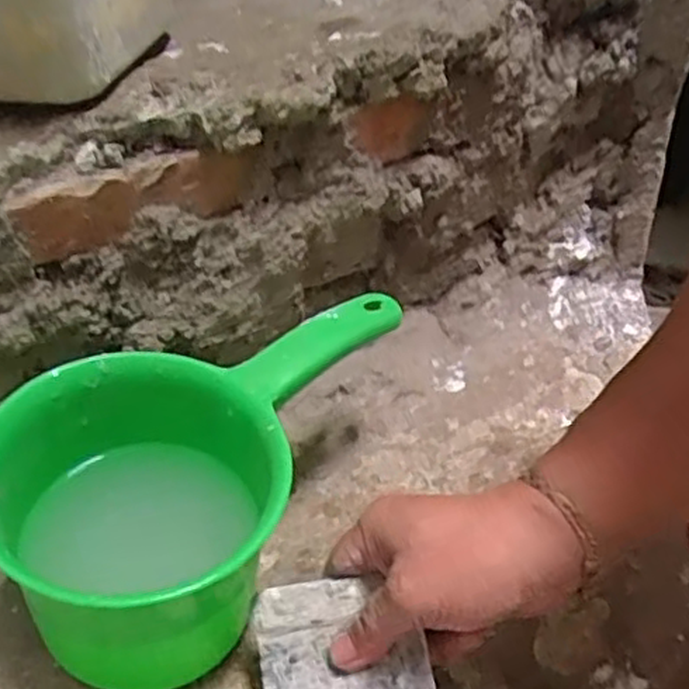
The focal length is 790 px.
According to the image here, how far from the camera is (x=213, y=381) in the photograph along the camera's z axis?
394 millimetres

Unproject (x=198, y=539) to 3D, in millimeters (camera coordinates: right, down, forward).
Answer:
(-79, 106, 417)

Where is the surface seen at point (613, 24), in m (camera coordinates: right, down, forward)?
(0.172, -0.206, 0.541)

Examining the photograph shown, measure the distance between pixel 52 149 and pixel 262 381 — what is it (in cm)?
15.8

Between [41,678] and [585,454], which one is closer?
[585,454]

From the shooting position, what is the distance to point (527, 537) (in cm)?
31.9

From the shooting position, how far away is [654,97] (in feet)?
1.887

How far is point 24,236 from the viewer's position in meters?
0.394

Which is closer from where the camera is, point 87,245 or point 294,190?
point 87,245

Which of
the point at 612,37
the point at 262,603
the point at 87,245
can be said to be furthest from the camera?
the point at 612,37

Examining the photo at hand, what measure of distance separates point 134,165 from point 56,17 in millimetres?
77

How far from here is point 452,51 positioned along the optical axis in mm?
468

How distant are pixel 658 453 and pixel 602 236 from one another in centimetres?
35.1

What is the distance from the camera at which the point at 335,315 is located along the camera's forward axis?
43.3 cm

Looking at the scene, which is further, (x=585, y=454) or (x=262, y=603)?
(x=262, y=603)

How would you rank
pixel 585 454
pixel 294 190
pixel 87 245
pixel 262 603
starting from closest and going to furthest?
pixel 585 454 → pixel 262 603 → pixel 87 245 → pixel 294 190

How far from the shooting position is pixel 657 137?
0.594 meters

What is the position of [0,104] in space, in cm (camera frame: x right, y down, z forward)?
(-17.8, -12.4, 40.3)

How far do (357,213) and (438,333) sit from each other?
14.1 cm

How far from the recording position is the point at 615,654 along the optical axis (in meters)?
0.419

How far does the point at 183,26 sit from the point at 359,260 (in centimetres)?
17.7

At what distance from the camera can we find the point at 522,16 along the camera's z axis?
0.525m

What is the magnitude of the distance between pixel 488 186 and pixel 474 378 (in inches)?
5.25
